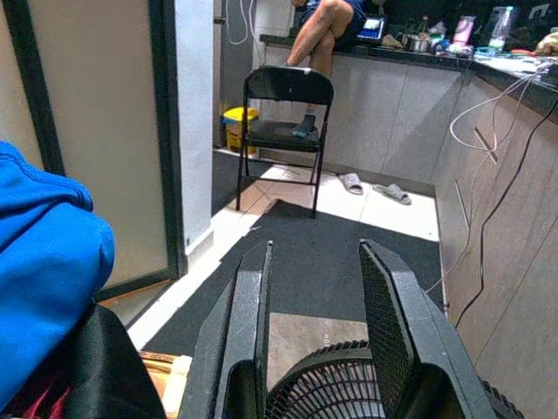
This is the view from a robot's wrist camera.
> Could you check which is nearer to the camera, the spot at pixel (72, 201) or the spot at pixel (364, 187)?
the spot at pixel (72, 201)
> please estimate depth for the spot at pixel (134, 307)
111.2cm
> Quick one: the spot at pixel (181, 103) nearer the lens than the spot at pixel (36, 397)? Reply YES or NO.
NO
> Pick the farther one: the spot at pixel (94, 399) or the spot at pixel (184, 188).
the spot at pixel (184, 188)
